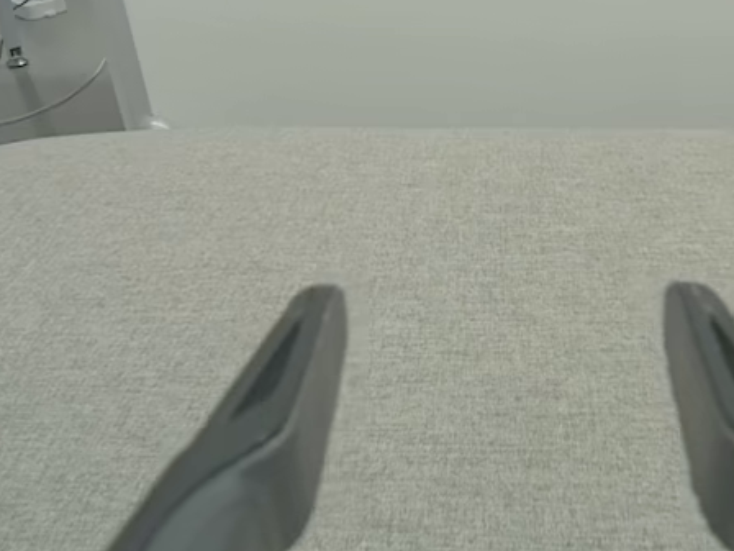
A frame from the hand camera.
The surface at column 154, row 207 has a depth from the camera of 0.38 m.
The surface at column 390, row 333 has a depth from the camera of 0.28 m.
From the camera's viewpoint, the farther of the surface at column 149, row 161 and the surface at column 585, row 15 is the surface at column 585, row 15.
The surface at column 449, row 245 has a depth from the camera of 0.32 m.
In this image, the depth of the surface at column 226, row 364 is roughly 0.28 m.
